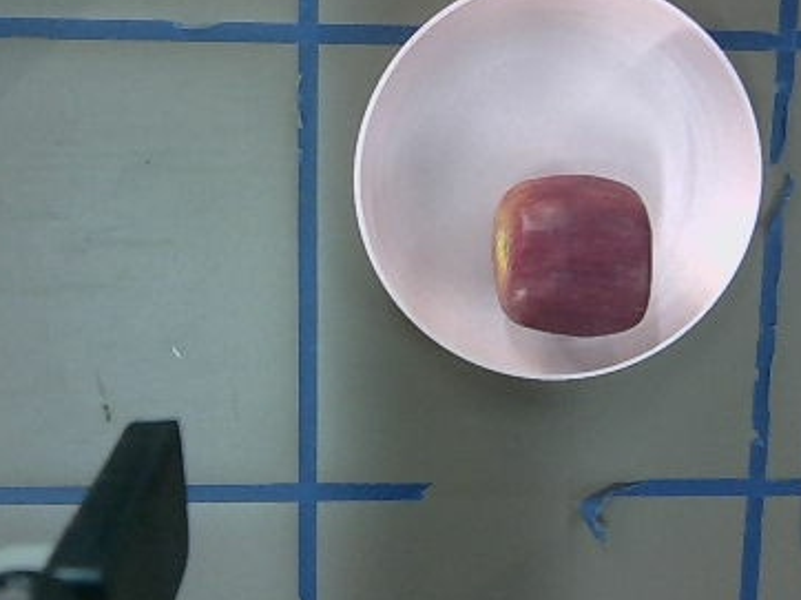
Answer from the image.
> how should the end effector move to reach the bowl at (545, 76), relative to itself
Right 42mm / up 24mm / forward 360mm
